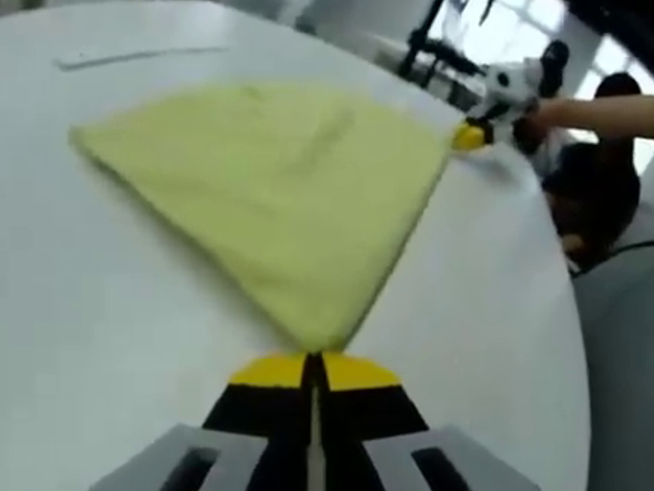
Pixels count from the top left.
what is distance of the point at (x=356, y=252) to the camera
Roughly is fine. 17 centimetres
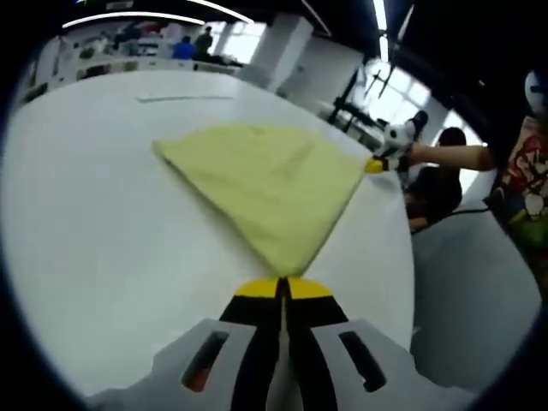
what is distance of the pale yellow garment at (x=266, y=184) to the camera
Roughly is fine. 19 centimetres
